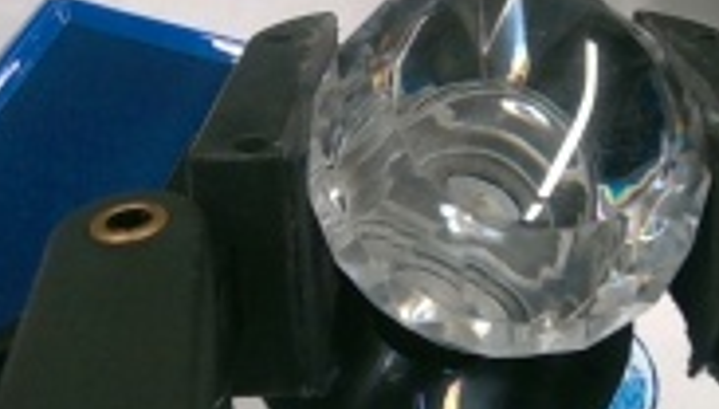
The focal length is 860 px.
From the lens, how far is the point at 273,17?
11.13 inches

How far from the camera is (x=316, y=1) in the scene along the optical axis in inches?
11.29

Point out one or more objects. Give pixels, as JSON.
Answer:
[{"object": "clear faceted knob", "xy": [500, 163]}]

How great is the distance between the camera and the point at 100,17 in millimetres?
262

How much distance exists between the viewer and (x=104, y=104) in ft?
0.805

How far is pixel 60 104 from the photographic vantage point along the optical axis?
24.5 centimetres

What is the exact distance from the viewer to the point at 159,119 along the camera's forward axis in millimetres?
242

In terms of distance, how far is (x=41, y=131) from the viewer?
0.240 metres
